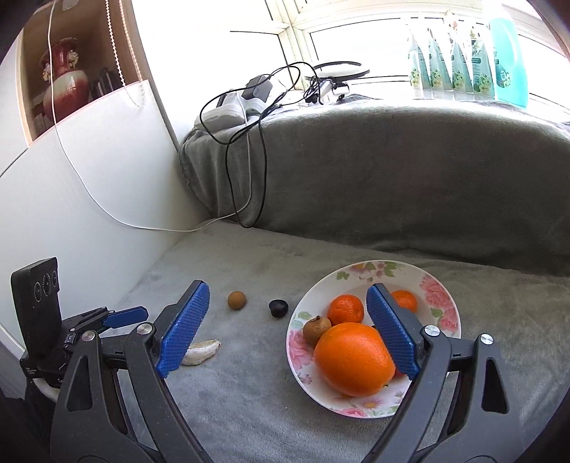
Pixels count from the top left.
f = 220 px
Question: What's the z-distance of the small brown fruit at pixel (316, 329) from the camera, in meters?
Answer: 0.193 m

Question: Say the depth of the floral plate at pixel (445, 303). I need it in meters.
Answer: 0.173 m

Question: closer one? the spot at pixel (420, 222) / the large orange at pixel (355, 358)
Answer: the large orange at pixel (355, 358)

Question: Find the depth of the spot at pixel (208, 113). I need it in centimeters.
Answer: 38.2 cm

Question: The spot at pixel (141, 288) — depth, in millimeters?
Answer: 376 mm

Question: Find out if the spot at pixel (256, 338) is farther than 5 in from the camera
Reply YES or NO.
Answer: YES

